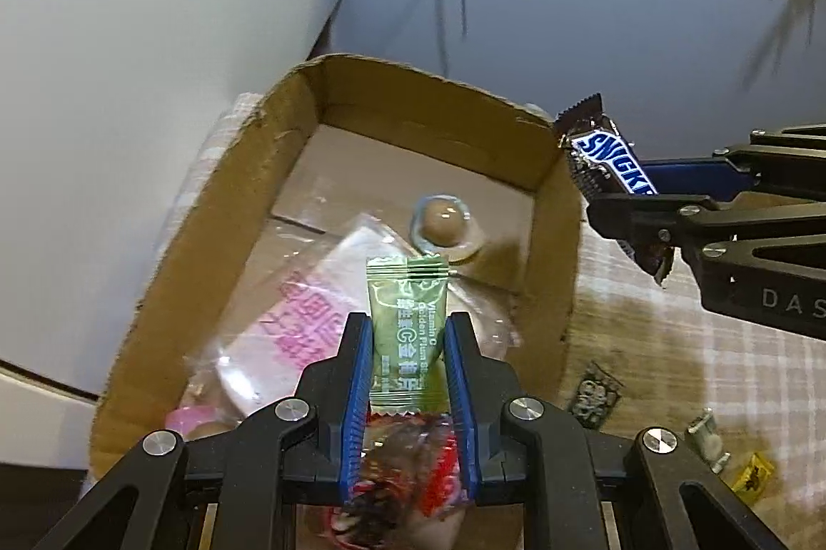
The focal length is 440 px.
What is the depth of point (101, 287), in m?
0.19
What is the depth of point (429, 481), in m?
0.13
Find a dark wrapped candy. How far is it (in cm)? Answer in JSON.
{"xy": [596, 390], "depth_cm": 21.8}
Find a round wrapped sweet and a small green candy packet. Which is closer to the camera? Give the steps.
Round wrapped sweet: pixel (442, 221), depth ≈ 24.4 cm
Small green candy packet: pixel (405, 324), depth ≈ 12.4 cm
Depths: 12.4 < 24.4
Answer: small green candy packet
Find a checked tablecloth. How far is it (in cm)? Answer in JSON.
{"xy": [767, 382], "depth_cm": 23.7}
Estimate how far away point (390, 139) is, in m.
0.29
